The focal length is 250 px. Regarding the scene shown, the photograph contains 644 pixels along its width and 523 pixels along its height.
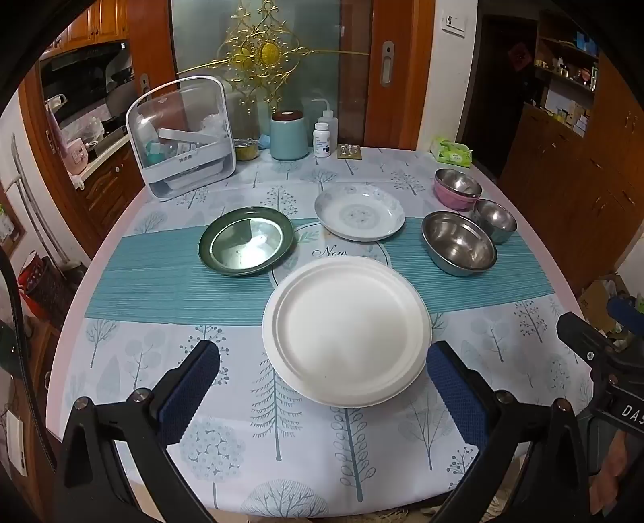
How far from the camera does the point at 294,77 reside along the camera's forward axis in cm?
57.5

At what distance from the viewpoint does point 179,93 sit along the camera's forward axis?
0.408 m

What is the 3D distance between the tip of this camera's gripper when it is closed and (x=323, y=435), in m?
0.188

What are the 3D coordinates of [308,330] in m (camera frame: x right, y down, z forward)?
(-0.017, 0.078, 0.331)

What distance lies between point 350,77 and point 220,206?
0.562 meters

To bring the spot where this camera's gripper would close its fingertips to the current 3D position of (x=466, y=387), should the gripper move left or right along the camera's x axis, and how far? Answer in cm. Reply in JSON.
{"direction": "right", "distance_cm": 5.4}

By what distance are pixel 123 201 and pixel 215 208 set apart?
1370 mm

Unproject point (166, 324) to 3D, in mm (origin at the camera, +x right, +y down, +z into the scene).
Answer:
(-241, 80, 327)

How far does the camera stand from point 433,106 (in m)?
0.622

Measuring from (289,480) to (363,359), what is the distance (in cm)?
18.1

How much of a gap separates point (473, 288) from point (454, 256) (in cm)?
7.6

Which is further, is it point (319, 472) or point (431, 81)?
point (431, 81)

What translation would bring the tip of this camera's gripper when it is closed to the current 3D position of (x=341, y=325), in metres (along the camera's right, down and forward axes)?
(0.029, 0.038, 0.205)

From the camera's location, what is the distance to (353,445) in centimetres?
23.3

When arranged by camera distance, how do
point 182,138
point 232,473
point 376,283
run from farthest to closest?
point 182,138 > point 376,283 > point 232,473

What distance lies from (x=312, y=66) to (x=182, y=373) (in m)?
0.814

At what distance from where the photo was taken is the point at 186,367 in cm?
8.2

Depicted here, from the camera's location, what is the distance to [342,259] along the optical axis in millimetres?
387

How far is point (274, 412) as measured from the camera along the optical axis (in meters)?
0.258

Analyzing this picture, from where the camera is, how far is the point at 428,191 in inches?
22.32

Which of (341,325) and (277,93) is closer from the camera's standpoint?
(341,325)

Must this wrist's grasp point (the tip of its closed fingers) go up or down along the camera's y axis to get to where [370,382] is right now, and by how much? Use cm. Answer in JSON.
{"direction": "down", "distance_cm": 10.2}

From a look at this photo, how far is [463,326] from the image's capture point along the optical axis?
1.080 ft

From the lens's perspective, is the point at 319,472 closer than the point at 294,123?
Yes

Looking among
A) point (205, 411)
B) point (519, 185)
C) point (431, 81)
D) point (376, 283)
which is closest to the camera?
point (205, 411)

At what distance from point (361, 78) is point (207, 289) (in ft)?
2.411

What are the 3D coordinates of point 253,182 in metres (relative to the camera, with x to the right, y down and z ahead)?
(-0.169, -0.228, 0.580)
